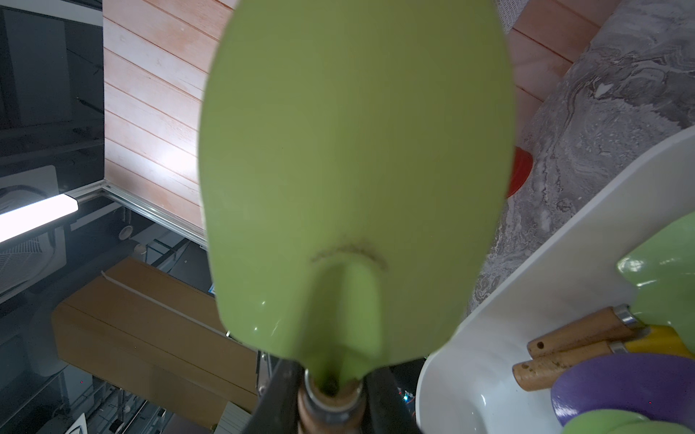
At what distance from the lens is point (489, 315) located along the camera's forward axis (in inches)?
9.91

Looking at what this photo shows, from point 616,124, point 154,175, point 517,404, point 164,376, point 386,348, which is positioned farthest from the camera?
point 164,376

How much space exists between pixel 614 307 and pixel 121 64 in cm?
95.4

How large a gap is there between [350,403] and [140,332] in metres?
2.691

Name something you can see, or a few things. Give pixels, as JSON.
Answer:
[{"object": "blade", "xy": [357, 161]}]

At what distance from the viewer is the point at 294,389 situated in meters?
0.072

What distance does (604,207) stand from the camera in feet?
0.620

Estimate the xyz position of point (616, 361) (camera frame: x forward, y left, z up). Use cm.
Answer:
(17.7, -20.7, -10.0)

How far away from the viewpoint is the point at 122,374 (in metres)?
2.027

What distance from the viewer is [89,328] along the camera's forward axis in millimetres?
1946

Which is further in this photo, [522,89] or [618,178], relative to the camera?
[522,89]

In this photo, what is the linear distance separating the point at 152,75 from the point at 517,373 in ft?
2.805

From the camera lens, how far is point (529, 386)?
221 millimetres

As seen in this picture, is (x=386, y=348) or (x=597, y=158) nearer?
(x=386, y=348)

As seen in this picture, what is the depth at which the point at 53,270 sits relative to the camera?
1861 mm

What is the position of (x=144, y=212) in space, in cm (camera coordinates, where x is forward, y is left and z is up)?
(74.3, 57.7, 0.4)

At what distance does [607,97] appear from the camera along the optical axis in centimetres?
29.9

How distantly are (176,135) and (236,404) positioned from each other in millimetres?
2011
